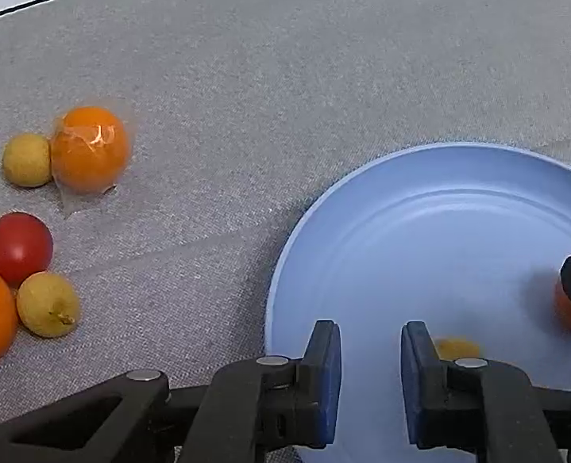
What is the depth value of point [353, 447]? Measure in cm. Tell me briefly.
In camera coordinates, point [353, 447] has a depth of 21.1 cm.
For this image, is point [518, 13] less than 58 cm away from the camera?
yep
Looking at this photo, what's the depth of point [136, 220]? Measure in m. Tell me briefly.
The distance from the camera to point [136, 220] is 0.269 m.
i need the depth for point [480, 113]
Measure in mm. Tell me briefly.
Point [480, 113] sits 315 mm from the camera.
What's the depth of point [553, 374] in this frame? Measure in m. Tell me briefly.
The range from the camera to point [553, 374] is 0.231 m.
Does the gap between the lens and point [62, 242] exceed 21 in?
nope
